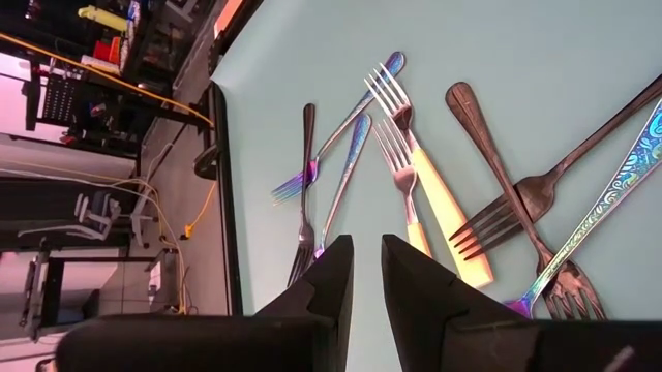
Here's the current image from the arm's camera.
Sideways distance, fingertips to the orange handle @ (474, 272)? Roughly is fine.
3 inches to the right, roughly.
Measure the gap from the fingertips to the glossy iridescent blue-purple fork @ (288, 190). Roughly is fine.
approx 12 inches
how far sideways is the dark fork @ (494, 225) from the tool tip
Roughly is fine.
4 inches to the right.
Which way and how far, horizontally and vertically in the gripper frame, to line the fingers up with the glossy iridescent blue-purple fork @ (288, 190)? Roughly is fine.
The gripper should go 3 inches to the left and 3 inches down.
